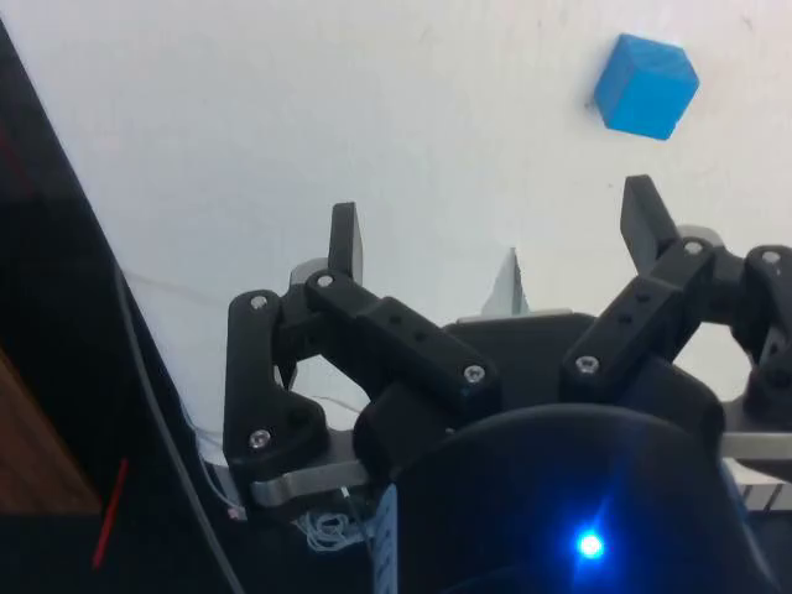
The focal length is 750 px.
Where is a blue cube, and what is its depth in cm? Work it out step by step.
Location: (646, 84)
Edges: (627, 133), (665, 42)
Size in the image = √((665 − 627)² + (133 − 42)²) = 99 px
Real size ≈ 7.1 cm
Depth = focal length × real size ÷ size in the image = 750 × 7.1 ÷ 99 = 53.8 cm
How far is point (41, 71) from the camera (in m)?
0.57
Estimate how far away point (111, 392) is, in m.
1.29
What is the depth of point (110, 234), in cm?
69.1
